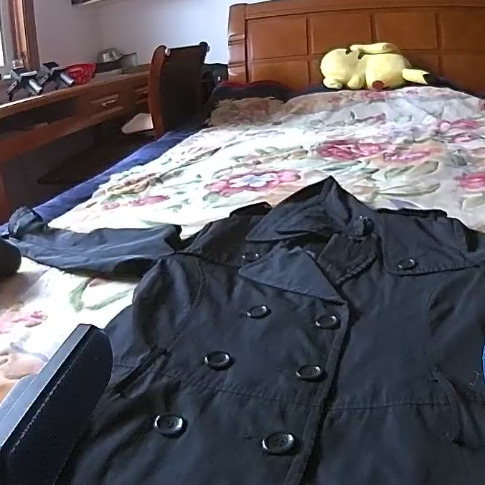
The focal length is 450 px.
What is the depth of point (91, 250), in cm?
64.9
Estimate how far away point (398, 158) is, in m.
1.057
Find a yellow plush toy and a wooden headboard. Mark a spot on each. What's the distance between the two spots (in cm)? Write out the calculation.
Yellow plush toy: at (366, 64), depth ≈ 176.9 cm
Wooden headboard: at (465, 36), depth ≈ 179.6 cm
Difference in the image plane ≈ 49.9 cm
Depth difference = 179.6 - 176.9 = 2.7 cm
Distance = sqrt(difference in the image plane^2 + depth difference^2) = sqrt(49.9^2 + 2.7^2) = 50.0 cm
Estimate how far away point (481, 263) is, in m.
0.515
